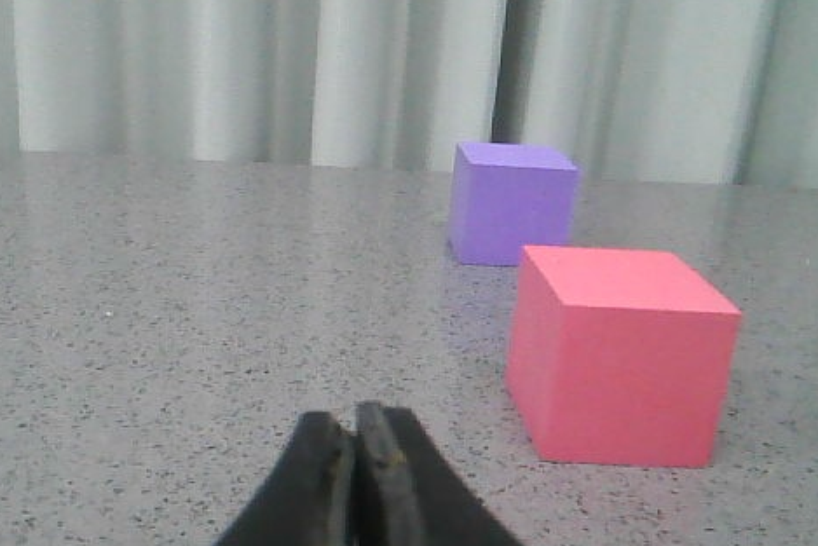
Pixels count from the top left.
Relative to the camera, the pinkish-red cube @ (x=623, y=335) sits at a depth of 28.6 cm.
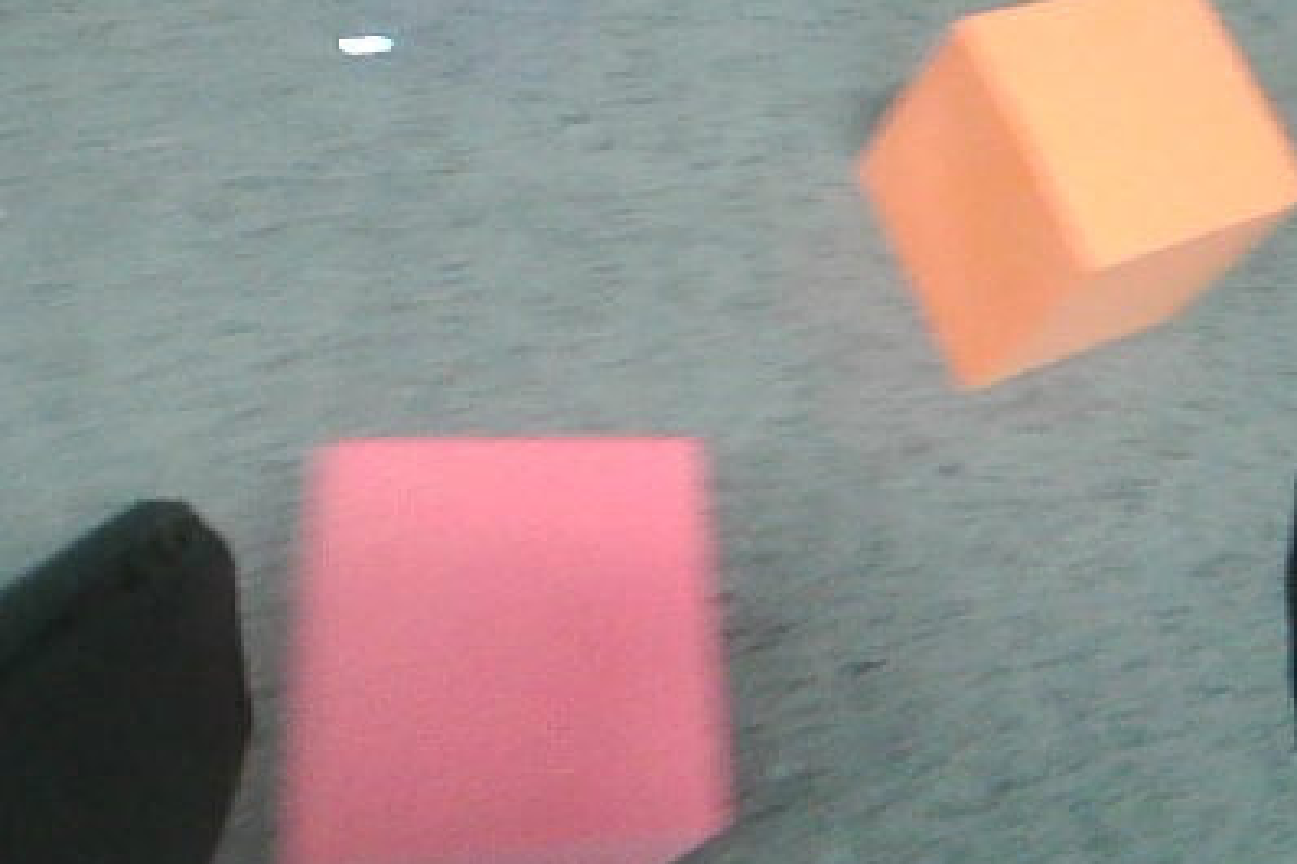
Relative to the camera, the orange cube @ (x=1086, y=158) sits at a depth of 31.3 cm.
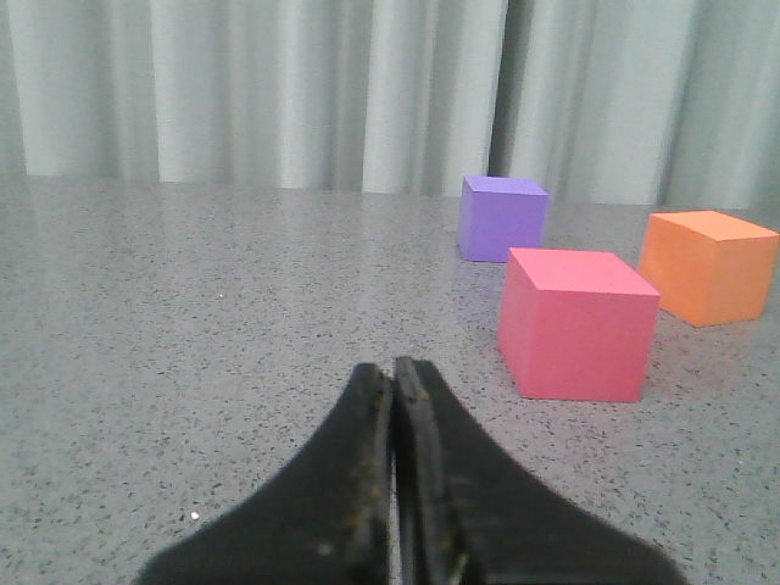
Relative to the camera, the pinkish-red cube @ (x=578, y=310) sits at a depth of 28.8 cm.
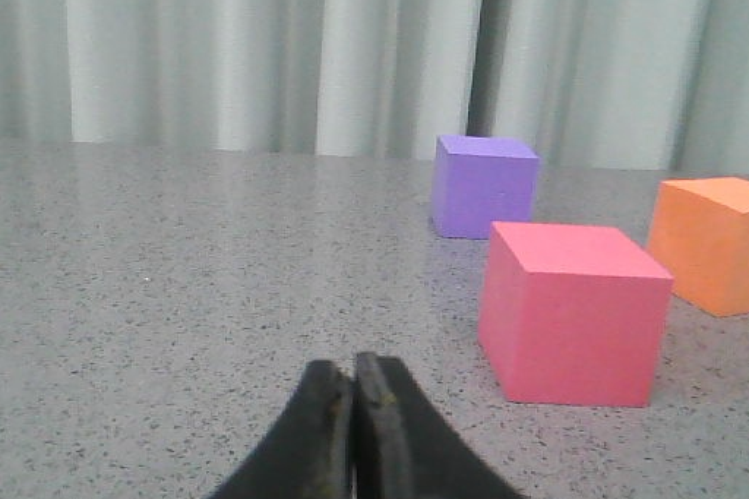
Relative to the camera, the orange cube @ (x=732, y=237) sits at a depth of 38.8 cm.
